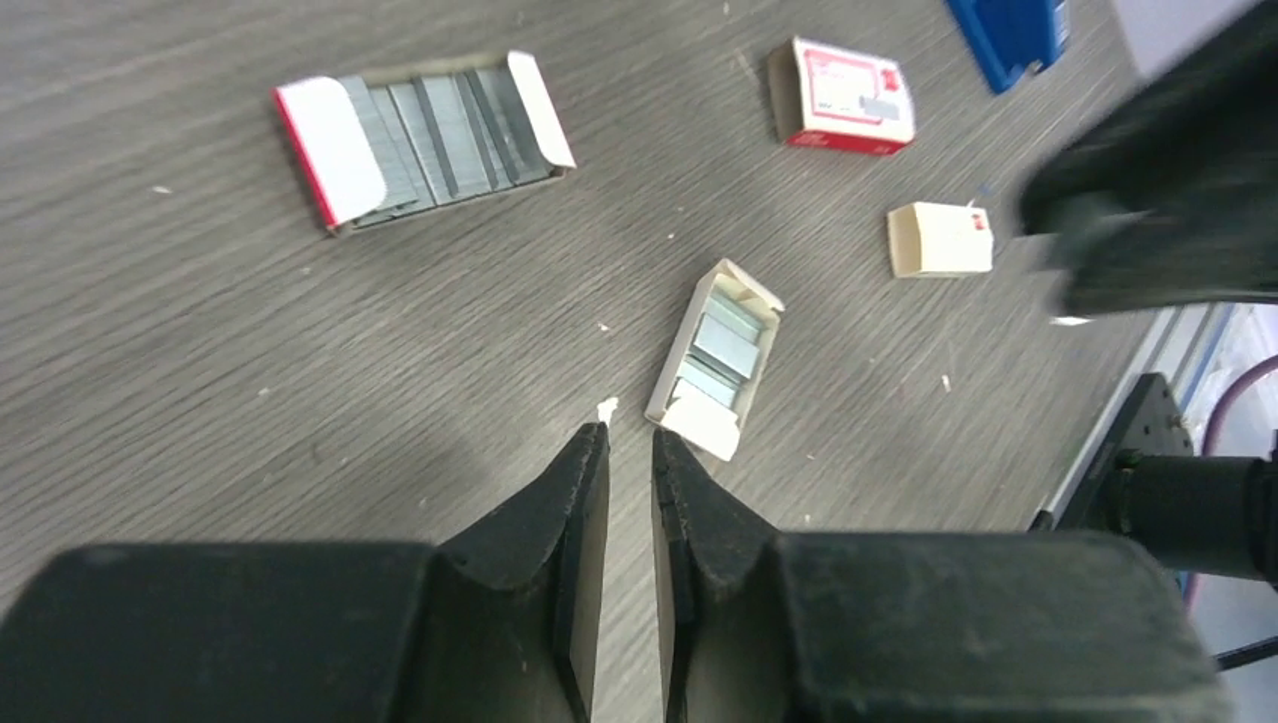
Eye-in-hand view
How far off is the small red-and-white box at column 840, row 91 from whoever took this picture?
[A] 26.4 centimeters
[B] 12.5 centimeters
[A] 26.4 centimeters
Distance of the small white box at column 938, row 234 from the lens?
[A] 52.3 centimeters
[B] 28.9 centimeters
[B] 28.9 centimeters
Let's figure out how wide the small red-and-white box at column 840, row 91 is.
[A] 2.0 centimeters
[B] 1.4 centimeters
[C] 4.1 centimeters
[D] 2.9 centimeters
[C] 4.1 centimeters
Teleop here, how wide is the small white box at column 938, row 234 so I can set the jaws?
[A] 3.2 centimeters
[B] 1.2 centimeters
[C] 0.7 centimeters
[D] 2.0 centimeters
[A] 3.2 centimeters
